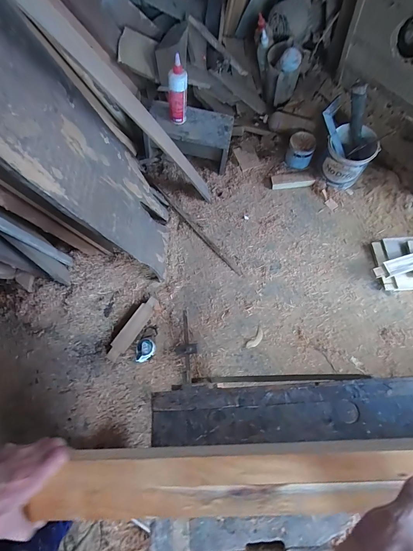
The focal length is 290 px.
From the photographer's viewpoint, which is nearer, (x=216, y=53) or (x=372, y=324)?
(x=372, y=324)

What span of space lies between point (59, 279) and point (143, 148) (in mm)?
698

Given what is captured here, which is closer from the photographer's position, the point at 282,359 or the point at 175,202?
the point at 282,359

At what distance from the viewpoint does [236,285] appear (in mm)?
1121

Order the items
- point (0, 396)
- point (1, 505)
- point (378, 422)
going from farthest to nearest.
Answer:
point (0, 396) > point (378, 422) > point (1, 505)

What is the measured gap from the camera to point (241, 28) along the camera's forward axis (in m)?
1.499

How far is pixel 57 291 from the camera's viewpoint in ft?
3.532

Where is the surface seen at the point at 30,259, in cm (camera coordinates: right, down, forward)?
(-59.8, -5.5, 97.9)

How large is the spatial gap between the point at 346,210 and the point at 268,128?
546mm

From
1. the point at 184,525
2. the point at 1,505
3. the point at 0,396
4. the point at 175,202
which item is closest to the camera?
the point at 1,505

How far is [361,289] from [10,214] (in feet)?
4.071

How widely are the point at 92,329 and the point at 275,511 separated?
84.7 cm

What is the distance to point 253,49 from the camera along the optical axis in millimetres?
1519

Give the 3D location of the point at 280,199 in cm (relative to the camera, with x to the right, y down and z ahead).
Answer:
(32.7, -33.7, 127.4)

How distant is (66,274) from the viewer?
1.093 meters

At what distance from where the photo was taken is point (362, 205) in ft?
4.131

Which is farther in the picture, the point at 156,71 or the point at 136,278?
the point at 156,71

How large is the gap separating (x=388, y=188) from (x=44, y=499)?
4.873ft

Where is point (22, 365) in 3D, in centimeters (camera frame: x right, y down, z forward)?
(-64.6, 31.5, 101.1)

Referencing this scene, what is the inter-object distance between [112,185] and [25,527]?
798 mm

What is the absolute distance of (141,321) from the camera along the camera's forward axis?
1.045 m

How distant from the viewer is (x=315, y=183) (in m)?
1.275

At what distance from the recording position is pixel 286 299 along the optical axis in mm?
1090
